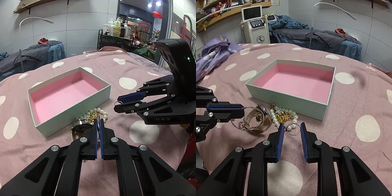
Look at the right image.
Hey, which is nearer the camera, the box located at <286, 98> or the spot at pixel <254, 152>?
the spot at pixel <254, 152>

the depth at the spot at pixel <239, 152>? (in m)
around 0.058 m

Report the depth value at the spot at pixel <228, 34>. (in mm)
around 1139 mm

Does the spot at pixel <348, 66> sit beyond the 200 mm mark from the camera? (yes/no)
yes

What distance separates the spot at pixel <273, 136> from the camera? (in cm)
around 9.1 cm

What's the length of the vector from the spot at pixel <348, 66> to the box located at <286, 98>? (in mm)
around 304 mm

